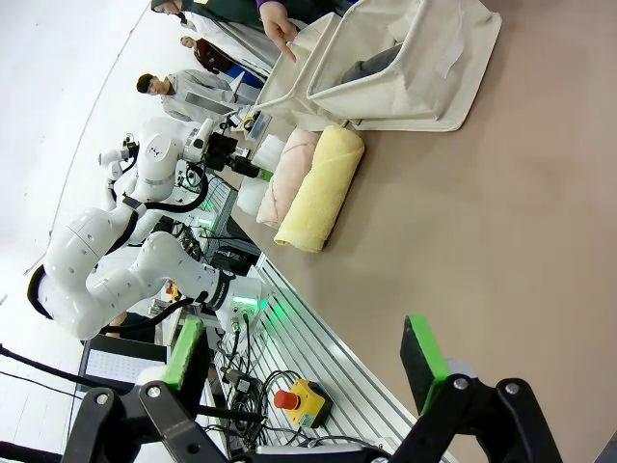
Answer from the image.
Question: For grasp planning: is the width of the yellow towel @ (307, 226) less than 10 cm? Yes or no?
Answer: Yes

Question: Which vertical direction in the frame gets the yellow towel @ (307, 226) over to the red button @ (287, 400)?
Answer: Down

